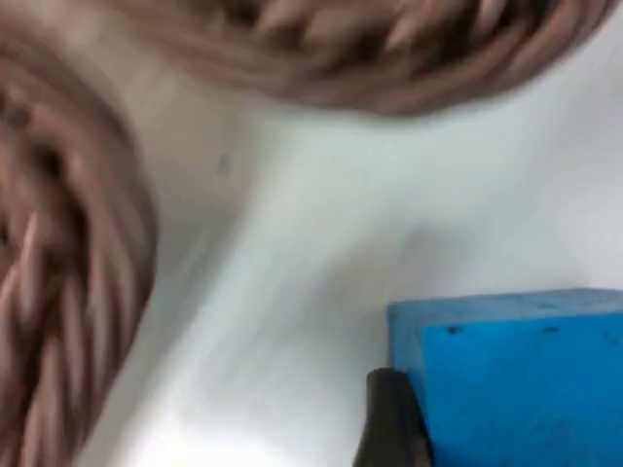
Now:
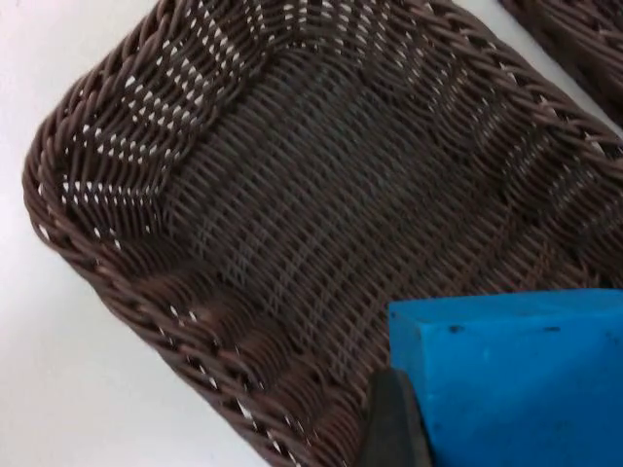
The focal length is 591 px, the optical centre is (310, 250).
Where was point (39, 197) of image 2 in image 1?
out of view
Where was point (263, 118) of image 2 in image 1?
out of view
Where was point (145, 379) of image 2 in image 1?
out of view
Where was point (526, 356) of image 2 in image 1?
moved
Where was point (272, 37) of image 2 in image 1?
out of view
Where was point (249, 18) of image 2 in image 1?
out of view
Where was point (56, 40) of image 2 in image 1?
out of view
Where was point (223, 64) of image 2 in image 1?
out of view
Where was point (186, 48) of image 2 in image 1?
out of view
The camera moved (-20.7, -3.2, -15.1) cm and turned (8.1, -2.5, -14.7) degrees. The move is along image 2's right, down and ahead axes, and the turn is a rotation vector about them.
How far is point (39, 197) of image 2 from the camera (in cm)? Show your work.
Match in image 1: out of view, so can't triangulate
Depth ≈ 25.3 cm
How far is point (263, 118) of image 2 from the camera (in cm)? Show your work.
Match in image 1: out of view, so can't triangulate
Depth ≈ 30.4 cm
